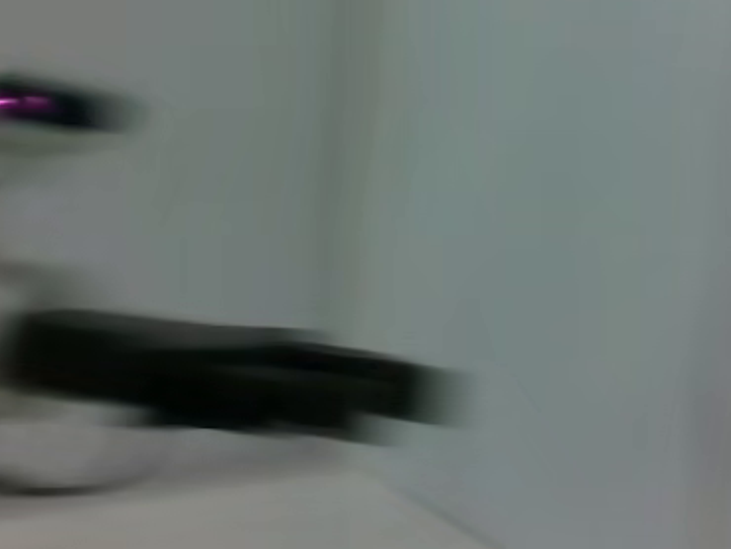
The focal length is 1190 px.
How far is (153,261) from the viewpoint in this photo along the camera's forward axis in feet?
2.77

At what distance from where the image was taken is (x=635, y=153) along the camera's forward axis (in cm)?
60.6

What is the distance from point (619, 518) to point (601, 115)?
21.2 centimetres

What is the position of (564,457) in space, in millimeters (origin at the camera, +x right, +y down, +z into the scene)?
(110, 101, 667)

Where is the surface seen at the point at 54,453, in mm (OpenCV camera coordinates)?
(-215, 123, 848)

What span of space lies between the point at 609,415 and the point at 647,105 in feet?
0.54

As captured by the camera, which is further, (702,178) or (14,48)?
(14,48)

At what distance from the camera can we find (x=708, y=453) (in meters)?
0.58

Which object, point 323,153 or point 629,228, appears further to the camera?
point 323,153

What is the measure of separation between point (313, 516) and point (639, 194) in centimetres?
33.0

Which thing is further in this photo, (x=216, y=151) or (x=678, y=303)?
(x=216, y=151)

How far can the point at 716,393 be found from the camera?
56.8cm

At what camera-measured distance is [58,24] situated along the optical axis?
771 millimetres

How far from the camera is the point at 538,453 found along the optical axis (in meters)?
0.69

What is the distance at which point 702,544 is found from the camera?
588 mm

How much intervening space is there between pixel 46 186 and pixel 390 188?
230mm

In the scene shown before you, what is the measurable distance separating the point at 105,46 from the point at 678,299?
0.42 meters

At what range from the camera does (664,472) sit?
0.60m

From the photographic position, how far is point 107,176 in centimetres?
81.2

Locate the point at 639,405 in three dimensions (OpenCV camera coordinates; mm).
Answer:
(140, 67, 616)

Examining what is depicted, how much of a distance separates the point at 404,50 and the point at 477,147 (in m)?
0.12
